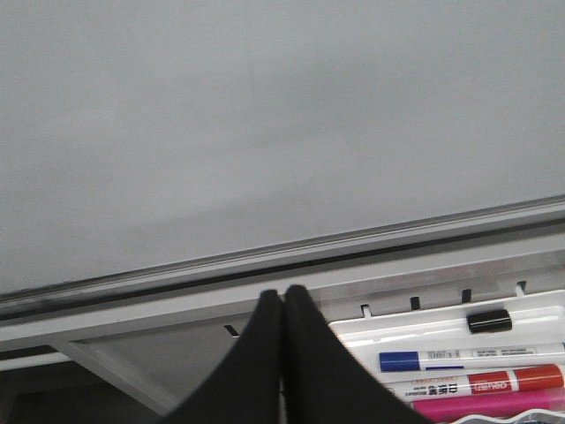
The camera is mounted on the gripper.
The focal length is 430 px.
Question: I need to point straight at the black cap at (493, 321). How much left/right, how much up/down?
(a) left by 16.8 cm; down by 14.1 cm (b) right by 16.8 cm; down by 14.1 cm (c) right by 16.8 cm; up by 14.1 cm (d) left by 16.8 cm; up by 14.1 cm
Answer: (b) right by 16.8 cm; down by 14.1 cm

Question: Forward gap along the tool axis between gripper tips and the black cap at (493, 321)?
(a) 19.3 cm (b) 28.5 cm (c) 42.3 cm (d) 62.6 cm
Answer: (a) 19.3 cm

